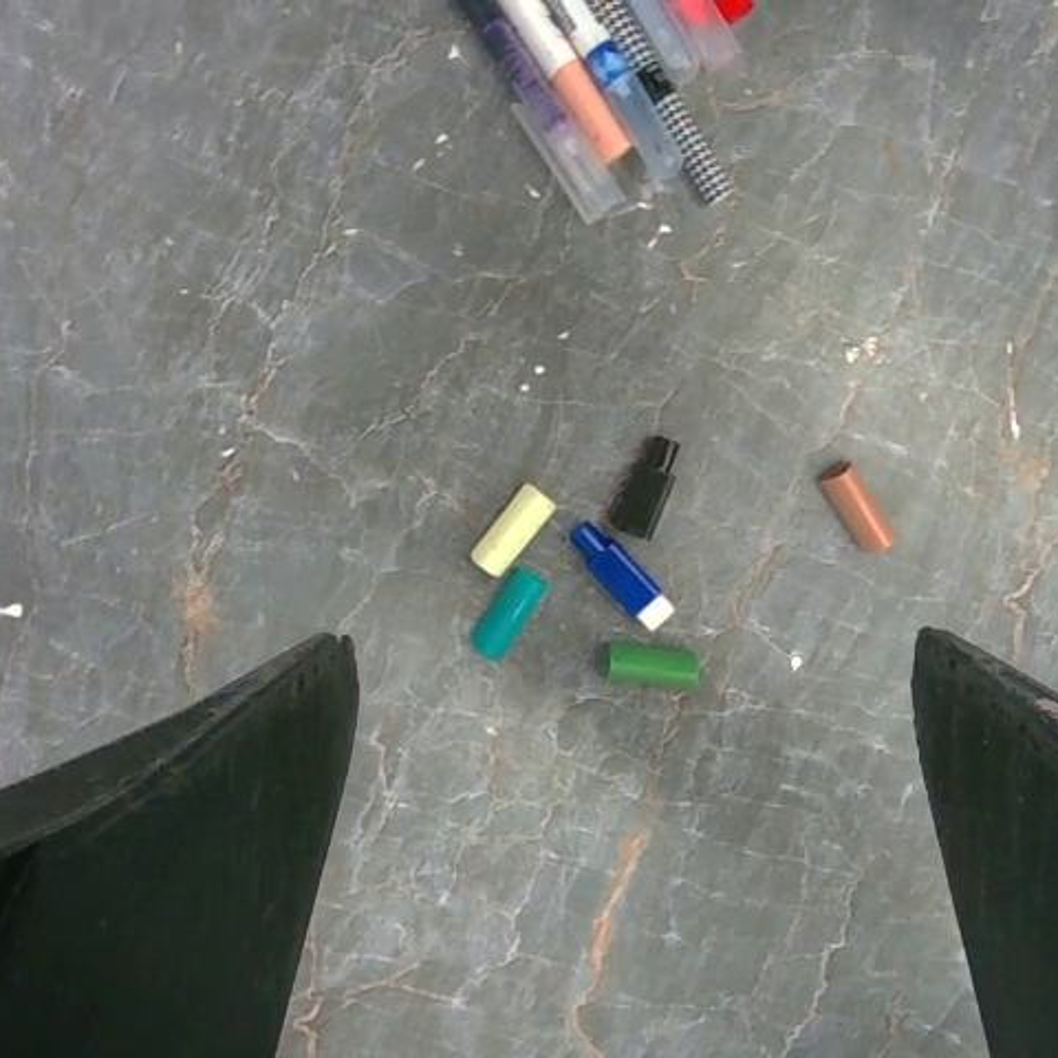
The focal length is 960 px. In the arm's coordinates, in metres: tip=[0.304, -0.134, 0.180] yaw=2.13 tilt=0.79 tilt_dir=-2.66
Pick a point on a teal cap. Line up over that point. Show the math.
Teal cap: at (521, 596)
Spot straight below the gripper: (597, 541)
Error right in the image ≈ -0.025 m
Error up in the image ≈ -0.017 m
Image right, in the arm's axes = (cos(yaw), sin(yaw)) = (cos(2.13), sin(2.13)) = (-0.531, 0.848)
Image up, in the arm's axes = (-sin(yaw), cos(yaw)) = (-0.848, -0.531)
Move = error right × image right + error up × image up = -0.025 × (-0.531, 0.848) + (-0.017) × (-0.848, -0.531) = (0.028, -0.012) m
Goal = tip + move = (0.304, -0.134) + (0.028, -0.012) = (0.332, -0.146) m
Distance to move = √(0.028² + (-0.012)²) = 0.030 m
Lined up before moving (within 0.02 m)? 0.030 ≥ 0.02, so no
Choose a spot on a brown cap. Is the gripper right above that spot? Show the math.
Brown cap: at (845, 490)
Spot straight below the gripper: (597, 541)
Error right in the image ≈ 0.082 m
Error up in the image ≈ 0.016 m
Image right, in the arm's axes = (cos(yaw), sin(yaw)) = (cos(2.13), sin(2.13)) = (-0.531, 0.848)
Image up, in the arm's axes = (-sin(yaw), cos(yaw)) = (-0.848, -0.531)
Move = error right × image right + error up × image up = 0.082 × (-0.531, 0.848) + 0.016 × (-0.848, -0.531) = (-0.057, 0.061) m
Goal = tip + move = (0.304, -0.134) + (-0.057, 0.061) = (0.247, -0.073) m
Distance to move = √((-0.057)² + 0.061²) = 0.083 m
Lined up (within 0.02 m)? 0.083 ≥ 0.02, so no
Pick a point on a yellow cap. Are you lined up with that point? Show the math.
Yellow cap: at (527, 512)
Spot straight below the gripper: (597, 541)
Error right in the image ≈ -0.022 m
Error up in the image ≈ 0.010 m
Image right, in the arm's axes = (cos(yaw), sin(yaw)) = (cos(2.13), sin(2.13)) = (-0.531, 0.848)
Image up, in the arm's axes = (-sin(yaw), cos(yaw)) = (-0.848, -0.531)
Move = error right × image right + error up × image up = -0.022 × (-0.531, 0.848) + 0.010 × (-0.848, -0.531) = (0.003, -0.024) m
Goal = tip + move = (0.304, -0.134) + (0.003, -0.024) = (0.307, -0.158) m
Distance to move = √(0.003² + (-0.024)²) = 0.024 m
Lined up (within 0.02 m)? 0.024 ≥ 0.02, so no
